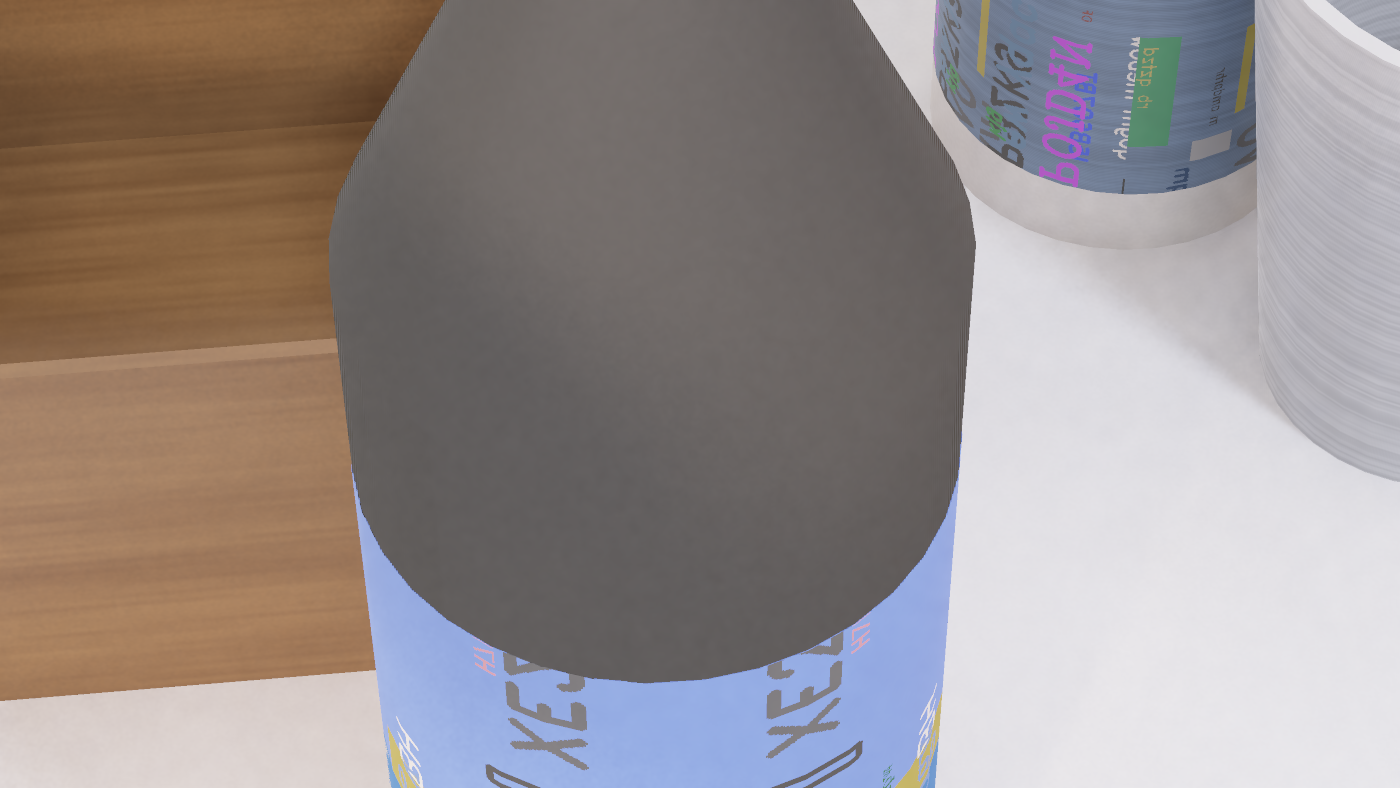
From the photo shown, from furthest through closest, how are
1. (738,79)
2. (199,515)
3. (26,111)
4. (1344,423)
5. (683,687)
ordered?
(26,111) > (1344,423) > (199,515) > (683,687) > (738,79)

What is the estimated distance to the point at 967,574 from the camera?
2.147ft

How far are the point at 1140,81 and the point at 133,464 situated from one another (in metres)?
0.19

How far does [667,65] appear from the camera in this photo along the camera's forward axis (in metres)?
0.41

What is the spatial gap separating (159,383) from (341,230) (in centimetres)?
13.6

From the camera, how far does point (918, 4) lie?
0.74m

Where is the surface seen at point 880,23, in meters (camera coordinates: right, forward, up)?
(0.034, 0.736, 0.070)

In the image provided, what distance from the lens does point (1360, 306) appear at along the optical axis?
630 mm

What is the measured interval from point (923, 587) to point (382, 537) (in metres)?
0.07

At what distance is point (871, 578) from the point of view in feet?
1.51

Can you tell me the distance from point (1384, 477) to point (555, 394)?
27.5 centimetres

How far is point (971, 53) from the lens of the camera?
0.68m

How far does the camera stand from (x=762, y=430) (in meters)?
0.43

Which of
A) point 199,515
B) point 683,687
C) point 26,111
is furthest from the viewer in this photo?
point 26,111

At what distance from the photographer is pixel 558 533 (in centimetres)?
43.9

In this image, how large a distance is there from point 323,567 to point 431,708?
0.14 m

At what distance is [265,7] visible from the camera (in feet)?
2.27

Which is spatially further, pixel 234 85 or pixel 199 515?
pixel 234 85

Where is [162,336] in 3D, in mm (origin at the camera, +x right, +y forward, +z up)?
(-95, 684, 10)

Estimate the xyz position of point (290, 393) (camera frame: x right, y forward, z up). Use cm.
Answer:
(-6.2, 58.5, 0.0)

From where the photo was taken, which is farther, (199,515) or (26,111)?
(26,111)

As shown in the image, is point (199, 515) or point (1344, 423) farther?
point (1344, 423)

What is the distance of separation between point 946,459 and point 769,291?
5.0cm
